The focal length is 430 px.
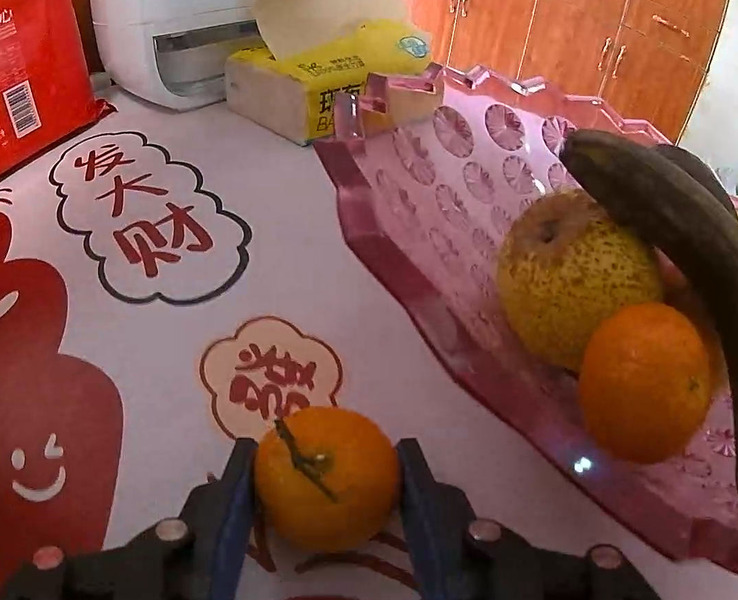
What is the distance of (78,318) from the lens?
0.15 meters

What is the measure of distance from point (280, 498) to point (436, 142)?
172 millimetres

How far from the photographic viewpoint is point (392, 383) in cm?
15.1

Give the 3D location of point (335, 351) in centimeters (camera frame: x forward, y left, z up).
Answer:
(15.8, 1.3, -1.9)

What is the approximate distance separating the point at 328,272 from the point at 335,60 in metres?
0.16

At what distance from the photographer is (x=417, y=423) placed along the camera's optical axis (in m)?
0.14

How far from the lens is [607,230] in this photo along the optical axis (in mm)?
125

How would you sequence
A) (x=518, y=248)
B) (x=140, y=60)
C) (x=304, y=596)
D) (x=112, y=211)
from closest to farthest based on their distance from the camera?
1. (x=304, y=596)
2. (x=518, y=248)
3. (x=112, y=211)
4. (x=140, y=60)

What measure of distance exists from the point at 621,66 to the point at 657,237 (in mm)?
1630

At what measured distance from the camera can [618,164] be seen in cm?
11.2

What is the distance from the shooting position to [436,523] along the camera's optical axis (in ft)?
0.27

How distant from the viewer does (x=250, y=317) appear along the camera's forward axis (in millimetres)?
163

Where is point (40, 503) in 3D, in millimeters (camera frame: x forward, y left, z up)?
(96, 109, -66)

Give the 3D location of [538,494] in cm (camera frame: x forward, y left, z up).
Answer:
(12.7, -6.1, -6.5)

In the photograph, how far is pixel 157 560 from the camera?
6.0 centimetres

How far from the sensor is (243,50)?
26.8 centimetres

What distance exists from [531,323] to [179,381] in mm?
127

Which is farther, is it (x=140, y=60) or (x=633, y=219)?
(x=140, y=60)

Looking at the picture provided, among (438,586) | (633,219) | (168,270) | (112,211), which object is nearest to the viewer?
(438,586)

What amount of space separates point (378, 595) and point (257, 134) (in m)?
0.28

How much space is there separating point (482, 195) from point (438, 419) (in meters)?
0.12

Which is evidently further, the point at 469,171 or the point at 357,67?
the point at 357,67

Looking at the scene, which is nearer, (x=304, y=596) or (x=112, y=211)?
(x=304, y=596)
